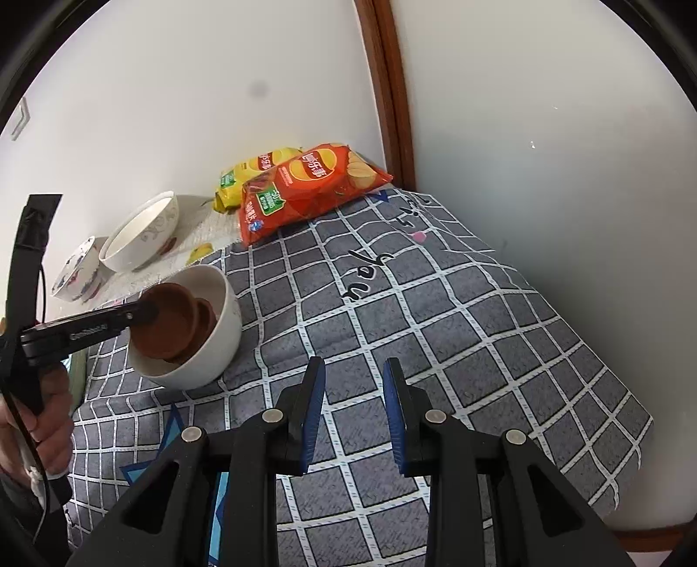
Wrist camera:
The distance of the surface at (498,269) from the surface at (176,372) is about 29.8 centimetres.
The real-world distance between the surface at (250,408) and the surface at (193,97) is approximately 53.5 centimetres.
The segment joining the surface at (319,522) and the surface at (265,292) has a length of 21.3 centimetres.
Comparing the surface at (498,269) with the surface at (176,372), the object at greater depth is the surface at (498,269).
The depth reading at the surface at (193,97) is 33.0 centimetres.
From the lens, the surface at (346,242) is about 29.4 centimetres away.
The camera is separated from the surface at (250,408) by 18.9 centimetres.
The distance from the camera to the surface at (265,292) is 26.2 centimetres.
